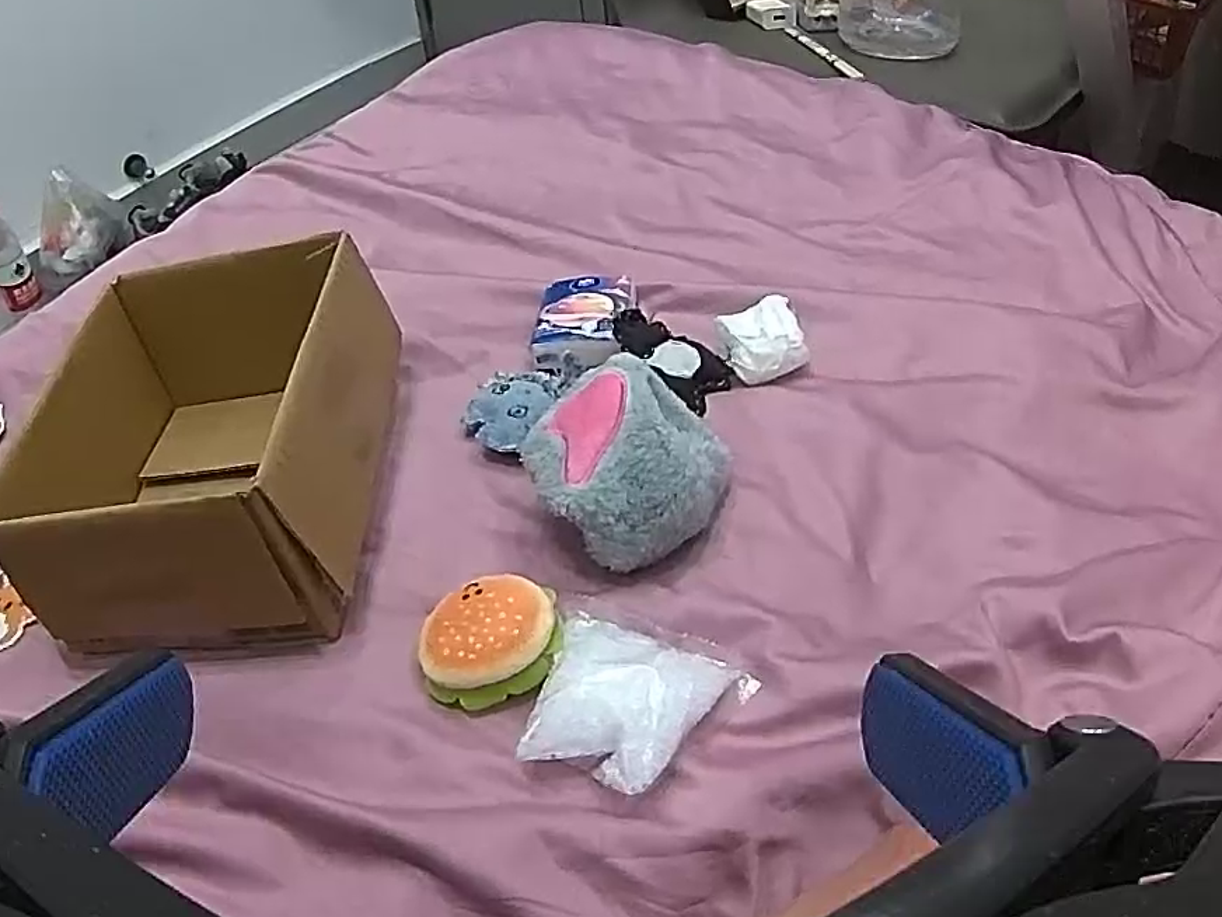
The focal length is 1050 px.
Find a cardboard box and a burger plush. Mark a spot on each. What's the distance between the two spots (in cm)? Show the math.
Cardboard box: at (231, 530), depth ≈ 39.3 cm
Burger plush: at (489, 644), depth ≈ 39.5 cm
Gap in the image plane ≈ 10.9 cm
Depth gap = 39.5 − 39.3 = 0.2 cm
Straight-line distance = √(gap in the image plane² + depth gap²) = √(10.9² + 0.2²) = 10.9 cm
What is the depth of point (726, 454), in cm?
45.3
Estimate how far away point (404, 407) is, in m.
0.559
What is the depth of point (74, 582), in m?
0.422
